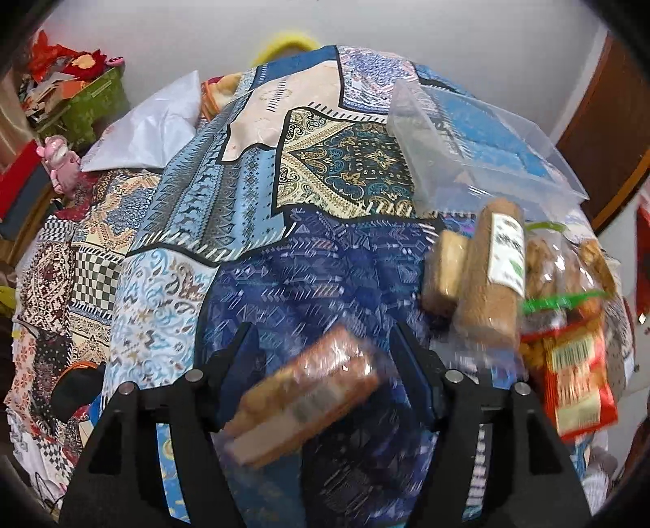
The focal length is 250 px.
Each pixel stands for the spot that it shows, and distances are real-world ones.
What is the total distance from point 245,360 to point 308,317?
0.076 meters

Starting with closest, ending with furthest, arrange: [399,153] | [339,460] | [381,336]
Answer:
[339,460]
[381,336]
[399,153]

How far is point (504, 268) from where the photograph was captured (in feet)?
0.362

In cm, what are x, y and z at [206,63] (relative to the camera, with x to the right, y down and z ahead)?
(-61.8, -103.4, 87.5)

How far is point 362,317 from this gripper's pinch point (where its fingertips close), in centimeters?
4.4

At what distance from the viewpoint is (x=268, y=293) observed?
0.595 feet

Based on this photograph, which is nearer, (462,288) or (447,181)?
(462,288)

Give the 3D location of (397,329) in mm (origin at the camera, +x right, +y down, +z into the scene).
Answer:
(31, 29, 104)

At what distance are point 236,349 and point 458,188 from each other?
0.207 m

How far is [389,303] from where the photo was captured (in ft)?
0.577

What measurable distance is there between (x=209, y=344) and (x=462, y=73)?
169.7 centimetres

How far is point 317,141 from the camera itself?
28.5 cm

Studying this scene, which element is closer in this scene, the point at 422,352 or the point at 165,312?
the point at 422,352

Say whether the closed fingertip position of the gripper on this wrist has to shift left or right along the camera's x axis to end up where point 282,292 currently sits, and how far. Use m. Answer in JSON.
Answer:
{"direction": "left", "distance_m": 0.031}

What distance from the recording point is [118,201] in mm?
396

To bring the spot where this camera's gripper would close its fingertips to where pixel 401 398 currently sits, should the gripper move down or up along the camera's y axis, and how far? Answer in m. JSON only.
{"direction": "down", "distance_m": 0.052}

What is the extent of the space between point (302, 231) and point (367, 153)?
0.143m

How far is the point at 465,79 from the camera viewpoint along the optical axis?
102.5 centimetres

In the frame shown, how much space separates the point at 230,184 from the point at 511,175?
284 mm

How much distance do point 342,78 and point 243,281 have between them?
0.362 metres

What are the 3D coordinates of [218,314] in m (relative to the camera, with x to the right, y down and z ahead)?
(-0.079, 0.038, 0.171)

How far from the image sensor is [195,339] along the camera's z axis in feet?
0.508

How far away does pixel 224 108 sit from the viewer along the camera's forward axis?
1.273 ft

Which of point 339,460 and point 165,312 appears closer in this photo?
point 339,460

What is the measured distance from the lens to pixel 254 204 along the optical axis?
0.778 ft

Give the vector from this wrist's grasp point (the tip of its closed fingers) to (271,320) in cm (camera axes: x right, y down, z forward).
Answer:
(-3.8, 0.6, 4.1)

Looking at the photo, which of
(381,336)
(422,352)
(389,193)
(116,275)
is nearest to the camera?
(422,352)
